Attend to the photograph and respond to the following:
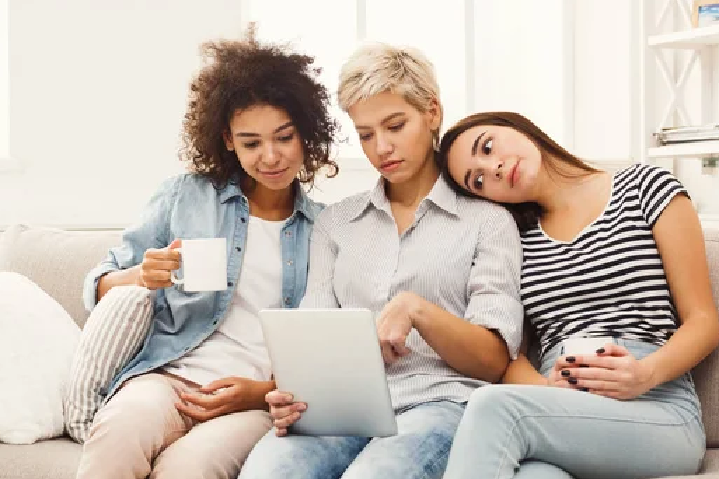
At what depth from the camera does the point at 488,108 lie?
16.3ft

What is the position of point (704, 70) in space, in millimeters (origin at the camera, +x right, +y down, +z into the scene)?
(1401, -686, 4235)

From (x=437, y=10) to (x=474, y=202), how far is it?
318 cm

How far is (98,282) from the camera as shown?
7.08 ft

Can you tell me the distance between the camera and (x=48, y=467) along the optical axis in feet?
6.21

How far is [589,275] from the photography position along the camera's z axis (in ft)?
6.18

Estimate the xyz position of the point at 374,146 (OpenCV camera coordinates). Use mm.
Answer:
(30, -181, 2030)

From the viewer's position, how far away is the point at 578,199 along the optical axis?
2004 mm

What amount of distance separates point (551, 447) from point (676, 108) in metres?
3.02

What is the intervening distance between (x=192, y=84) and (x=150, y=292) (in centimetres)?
48

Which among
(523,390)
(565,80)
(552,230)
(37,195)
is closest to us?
(523,390)

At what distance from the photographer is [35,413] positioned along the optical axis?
203 cm

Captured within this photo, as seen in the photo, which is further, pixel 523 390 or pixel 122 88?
pixel 122 88

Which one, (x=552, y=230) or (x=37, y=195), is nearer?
(x=552, y=230)

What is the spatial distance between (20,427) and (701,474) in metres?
1.25

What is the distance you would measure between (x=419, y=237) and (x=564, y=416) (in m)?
0.52

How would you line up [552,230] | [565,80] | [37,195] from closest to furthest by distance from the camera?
1. [552,230]
2. [37,195]
3. [565,80]

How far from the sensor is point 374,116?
6.64 ft

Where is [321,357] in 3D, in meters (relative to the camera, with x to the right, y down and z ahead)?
(-0.06, 0.19, 1.68)

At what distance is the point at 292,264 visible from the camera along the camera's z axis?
7.00 feet

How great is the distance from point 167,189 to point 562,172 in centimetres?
83

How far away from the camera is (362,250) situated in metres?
2.03

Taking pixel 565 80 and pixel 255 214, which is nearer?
pixel 255 214
